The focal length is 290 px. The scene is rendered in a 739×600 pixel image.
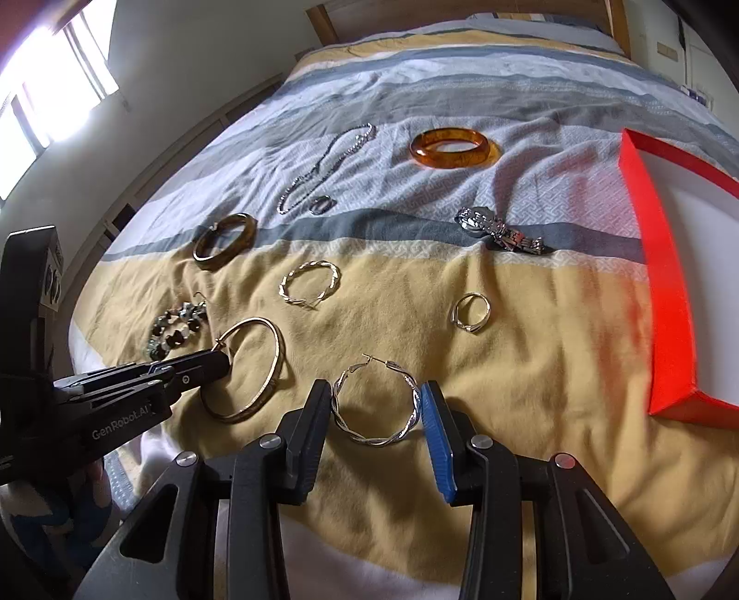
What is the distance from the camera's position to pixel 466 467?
70mm

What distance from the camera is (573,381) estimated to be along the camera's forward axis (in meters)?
0.102

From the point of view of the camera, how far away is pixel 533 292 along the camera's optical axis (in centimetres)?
13.0

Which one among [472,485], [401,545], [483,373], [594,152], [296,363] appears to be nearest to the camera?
[472,485]

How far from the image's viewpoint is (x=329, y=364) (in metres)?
0.138

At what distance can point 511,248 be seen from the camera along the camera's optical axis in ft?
0.486

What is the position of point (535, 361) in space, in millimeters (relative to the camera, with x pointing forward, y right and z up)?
(113, 71, -21)

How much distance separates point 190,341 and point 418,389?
0.180m

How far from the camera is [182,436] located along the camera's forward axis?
14.0cm

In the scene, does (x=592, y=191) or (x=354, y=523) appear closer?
(x=354, y=523)

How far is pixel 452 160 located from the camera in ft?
0.681

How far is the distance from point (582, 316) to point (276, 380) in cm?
15.9

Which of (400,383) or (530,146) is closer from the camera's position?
(400,383)

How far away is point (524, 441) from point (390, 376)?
0.067 meters

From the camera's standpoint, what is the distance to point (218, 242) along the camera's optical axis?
0.854 feet

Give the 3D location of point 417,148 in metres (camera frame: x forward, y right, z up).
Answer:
(0.230, 0.038, 0.153)

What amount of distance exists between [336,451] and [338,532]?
39 mm

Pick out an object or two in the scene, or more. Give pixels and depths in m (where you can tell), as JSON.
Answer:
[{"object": "bedspread", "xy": [531, 369], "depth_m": 0.111}, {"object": "twisted silver hoop earring", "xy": [376, 404]}, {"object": "red box", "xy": [665, 286]}]
